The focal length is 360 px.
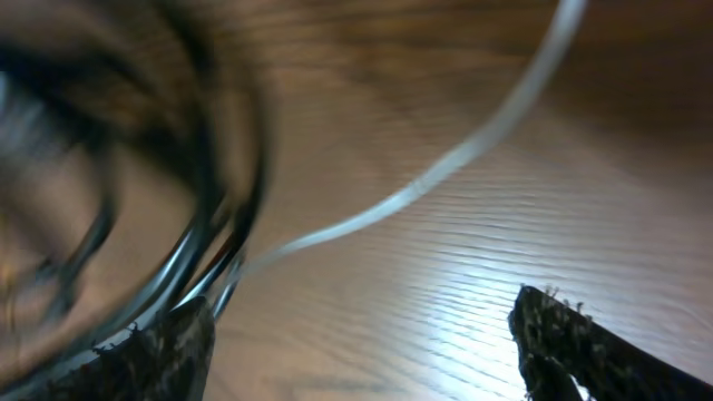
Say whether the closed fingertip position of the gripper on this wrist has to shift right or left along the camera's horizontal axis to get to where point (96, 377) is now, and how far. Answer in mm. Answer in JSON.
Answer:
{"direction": "left", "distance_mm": 42}

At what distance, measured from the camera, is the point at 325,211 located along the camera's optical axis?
0.232 meters

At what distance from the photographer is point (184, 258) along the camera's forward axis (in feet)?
1.080

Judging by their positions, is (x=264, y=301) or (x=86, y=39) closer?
(x=264, y=301)

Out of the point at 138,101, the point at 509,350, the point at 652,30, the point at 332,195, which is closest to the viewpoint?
the point at 652,30

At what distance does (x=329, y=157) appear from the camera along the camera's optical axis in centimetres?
22.7

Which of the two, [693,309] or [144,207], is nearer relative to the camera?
[693,309]

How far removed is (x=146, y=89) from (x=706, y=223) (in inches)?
15.70

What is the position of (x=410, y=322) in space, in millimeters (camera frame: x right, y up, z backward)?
(33, -71, -207)

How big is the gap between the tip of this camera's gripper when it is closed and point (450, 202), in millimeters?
110

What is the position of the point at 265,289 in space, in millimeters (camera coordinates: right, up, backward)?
(-66, -68, -273)

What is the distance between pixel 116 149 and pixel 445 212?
0.362 m

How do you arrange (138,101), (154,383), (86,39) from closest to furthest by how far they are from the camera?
(154,383) → (138,101) → (86,39)

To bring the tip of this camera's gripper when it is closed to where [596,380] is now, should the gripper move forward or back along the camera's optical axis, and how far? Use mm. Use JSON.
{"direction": "back", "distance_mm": 28}

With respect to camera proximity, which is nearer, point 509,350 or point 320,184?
point 509,350

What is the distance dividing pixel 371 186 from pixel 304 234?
0.063 meters

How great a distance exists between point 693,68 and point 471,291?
0.415 ft

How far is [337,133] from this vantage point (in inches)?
8.72

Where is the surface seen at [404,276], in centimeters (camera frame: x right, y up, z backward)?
(2.9, -4.4, -20.6)

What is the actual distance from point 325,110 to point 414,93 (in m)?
0.060

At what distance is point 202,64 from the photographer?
0.287 metres

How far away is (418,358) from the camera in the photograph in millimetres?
207

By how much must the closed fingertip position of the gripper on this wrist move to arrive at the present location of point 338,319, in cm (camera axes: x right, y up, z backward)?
(-1.0, -4.4, -14.2)

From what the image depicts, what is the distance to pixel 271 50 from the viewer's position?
0.802 ft

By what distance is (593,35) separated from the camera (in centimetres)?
14.6

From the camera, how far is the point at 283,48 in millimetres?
238

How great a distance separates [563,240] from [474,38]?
10.2cm
